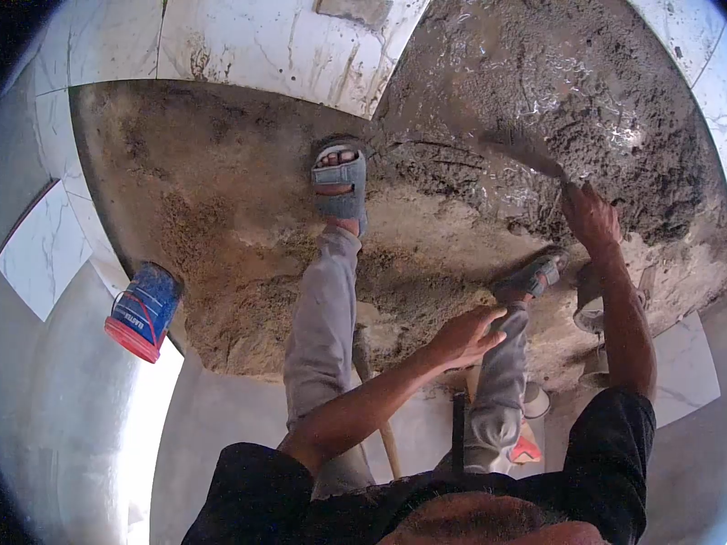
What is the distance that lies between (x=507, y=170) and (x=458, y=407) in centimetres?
48.8

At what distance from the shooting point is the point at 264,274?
0.939m

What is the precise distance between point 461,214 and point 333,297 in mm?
362

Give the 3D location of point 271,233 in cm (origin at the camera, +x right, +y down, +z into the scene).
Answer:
(-26.9, -11.5, 78.4)

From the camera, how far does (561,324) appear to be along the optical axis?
0.927 m

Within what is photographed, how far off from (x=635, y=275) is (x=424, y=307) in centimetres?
80.0

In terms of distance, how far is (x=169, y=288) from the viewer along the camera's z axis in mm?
1062

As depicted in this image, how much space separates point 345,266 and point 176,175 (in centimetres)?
60.2

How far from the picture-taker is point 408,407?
1.355m

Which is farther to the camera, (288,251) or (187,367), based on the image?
(187,367)

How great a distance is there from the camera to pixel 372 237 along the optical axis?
74.3cm

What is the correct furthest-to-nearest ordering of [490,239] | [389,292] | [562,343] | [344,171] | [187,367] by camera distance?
[562,343]
[187,367]
[389,292]
[490,239]
[344,171]

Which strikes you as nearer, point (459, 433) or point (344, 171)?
point (459, 433)

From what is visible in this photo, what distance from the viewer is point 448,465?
1.355 feet

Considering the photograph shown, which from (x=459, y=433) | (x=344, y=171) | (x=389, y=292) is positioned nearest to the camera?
(x=459, y=433)

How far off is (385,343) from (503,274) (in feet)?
1.936

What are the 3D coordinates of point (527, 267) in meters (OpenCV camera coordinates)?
(0.451, -0.018, 0.675)

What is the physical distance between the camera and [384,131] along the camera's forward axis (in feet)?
1.578

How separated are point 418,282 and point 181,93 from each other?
818 mm

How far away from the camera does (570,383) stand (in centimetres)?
137.4

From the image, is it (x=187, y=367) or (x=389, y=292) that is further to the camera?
(x=187, y=367)

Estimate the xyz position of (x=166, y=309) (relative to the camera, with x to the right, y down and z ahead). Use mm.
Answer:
(-896, 153, 1027)

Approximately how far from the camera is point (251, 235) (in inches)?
31.73
